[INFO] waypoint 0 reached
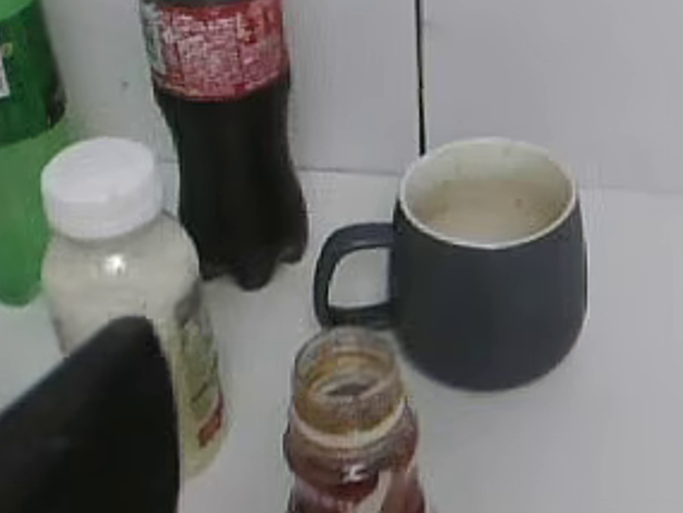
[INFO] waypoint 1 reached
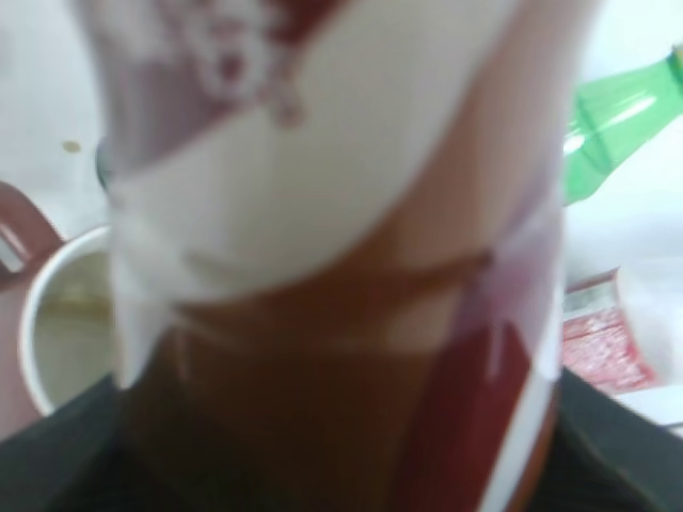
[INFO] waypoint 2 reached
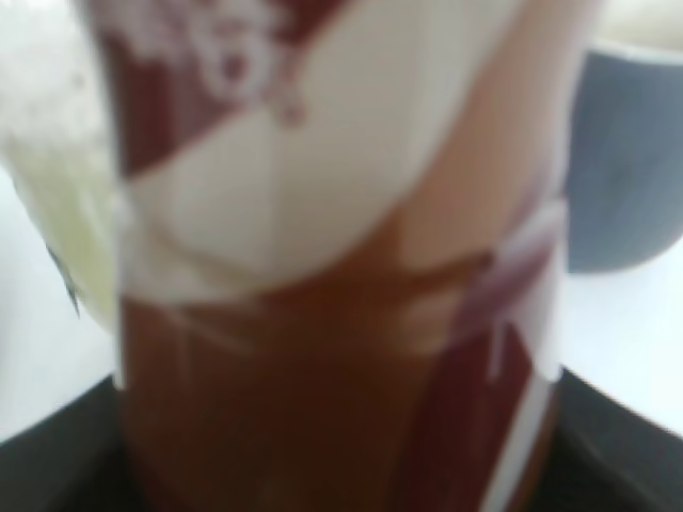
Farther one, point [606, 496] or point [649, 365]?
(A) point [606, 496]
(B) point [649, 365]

B

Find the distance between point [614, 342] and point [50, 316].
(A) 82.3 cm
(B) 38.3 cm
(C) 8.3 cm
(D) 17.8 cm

D

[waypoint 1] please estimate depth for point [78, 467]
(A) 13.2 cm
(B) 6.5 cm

B

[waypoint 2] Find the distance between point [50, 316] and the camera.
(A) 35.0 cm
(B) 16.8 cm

B

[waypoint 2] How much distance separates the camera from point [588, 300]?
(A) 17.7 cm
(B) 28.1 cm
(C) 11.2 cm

A

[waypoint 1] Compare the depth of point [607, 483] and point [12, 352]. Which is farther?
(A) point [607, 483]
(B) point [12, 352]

B

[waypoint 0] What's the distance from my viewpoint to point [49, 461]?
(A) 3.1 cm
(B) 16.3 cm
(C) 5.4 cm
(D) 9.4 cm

D

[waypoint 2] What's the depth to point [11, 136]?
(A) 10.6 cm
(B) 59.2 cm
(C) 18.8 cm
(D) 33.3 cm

A

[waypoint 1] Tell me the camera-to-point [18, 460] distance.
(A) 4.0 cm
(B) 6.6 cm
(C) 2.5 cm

B

